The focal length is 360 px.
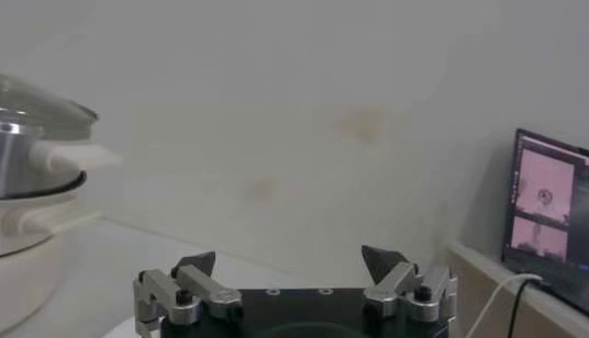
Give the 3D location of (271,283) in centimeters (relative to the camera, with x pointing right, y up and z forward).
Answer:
(-4.1, -20.1, 63.2)

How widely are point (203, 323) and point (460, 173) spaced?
2.307 ft

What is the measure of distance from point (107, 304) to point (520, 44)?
0.831m

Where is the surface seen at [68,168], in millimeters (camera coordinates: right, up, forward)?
(-196, 0, 301)

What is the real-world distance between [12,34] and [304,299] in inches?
30.20

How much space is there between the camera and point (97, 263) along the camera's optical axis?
0.509 m

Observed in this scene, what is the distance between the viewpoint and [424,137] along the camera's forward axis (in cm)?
72.1

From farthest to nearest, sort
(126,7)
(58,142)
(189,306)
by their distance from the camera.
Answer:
1. (126,7)
2. (58,142)
3. (189,306)

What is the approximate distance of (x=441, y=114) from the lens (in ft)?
2.359

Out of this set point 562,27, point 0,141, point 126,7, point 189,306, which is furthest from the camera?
point 562,27

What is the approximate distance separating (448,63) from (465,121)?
0.117 meters

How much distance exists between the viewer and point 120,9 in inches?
25.55

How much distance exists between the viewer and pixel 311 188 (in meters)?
0.708

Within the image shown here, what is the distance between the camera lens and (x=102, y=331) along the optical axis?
0.383 m

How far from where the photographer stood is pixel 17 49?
63.6 cm

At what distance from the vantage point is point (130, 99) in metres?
0.665

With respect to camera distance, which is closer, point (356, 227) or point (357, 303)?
point (357, 303)

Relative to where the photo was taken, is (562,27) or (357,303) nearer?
(357,303)

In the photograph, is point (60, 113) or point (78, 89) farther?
point (78, 89)

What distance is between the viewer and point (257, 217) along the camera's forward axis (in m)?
0.703

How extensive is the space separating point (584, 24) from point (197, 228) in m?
0.844

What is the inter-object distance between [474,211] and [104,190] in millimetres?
730

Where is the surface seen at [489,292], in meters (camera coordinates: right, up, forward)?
(0.314, -0.200, 0.597)
